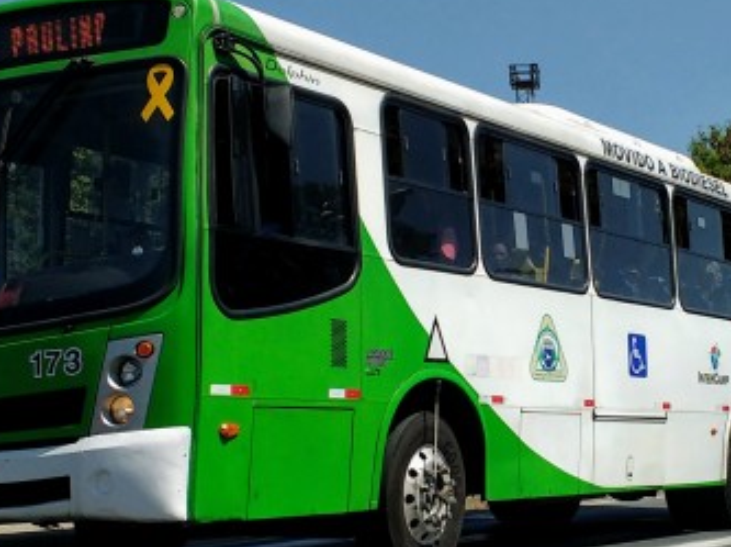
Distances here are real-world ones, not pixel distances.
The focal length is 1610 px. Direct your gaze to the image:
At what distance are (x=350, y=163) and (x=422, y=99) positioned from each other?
1135 mm

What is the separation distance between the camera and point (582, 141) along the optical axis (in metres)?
13.1

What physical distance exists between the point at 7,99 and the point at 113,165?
935 millimetres

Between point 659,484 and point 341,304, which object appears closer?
point 341,304

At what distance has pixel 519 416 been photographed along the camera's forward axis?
38.1 feet

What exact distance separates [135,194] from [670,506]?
8.88m

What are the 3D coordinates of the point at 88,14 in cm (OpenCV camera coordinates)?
(-158, -148, 912)

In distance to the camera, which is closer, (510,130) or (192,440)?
(192,440)

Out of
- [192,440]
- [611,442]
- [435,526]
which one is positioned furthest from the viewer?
[611,442]

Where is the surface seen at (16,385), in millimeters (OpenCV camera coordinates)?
(-1841, 590, 8494)

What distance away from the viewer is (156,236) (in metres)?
8.47

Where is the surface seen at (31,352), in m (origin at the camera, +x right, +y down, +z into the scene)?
(-1.75, 0.42, 8.47)

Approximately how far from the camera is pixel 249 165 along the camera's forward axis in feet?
29.1

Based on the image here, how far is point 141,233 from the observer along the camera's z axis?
8.51 m

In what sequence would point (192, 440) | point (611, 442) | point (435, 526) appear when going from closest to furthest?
point (192, 440)
point (435, 526)
point (611, 442)

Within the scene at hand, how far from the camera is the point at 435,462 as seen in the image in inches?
414

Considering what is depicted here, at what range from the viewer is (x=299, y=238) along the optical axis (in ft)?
30.5

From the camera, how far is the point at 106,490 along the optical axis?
8.16 meters

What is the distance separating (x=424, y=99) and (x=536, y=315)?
2.04 metres

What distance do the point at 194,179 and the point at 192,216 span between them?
0.67ft

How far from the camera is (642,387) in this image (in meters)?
13.6

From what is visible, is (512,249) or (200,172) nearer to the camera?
(200,172)

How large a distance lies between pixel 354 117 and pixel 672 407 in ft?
17.8
